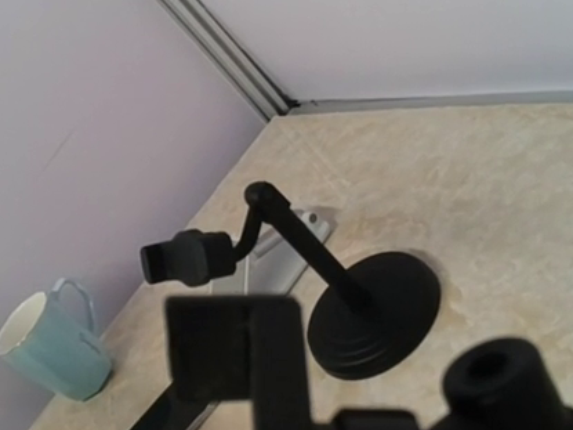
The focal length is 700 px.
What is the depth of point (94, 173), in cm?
86.5
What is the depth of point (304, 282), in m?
0.636
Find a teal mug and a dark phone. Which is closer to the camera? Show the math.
Teal mug: pixel (53, 349), depth ≈ 71.1 cm
Dark phone: pixel (171, 419), depth ≈ 62.0 cm
Comparison: 62.0 < 71.1
Answer: dark phone
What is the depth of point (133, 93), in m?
0.877
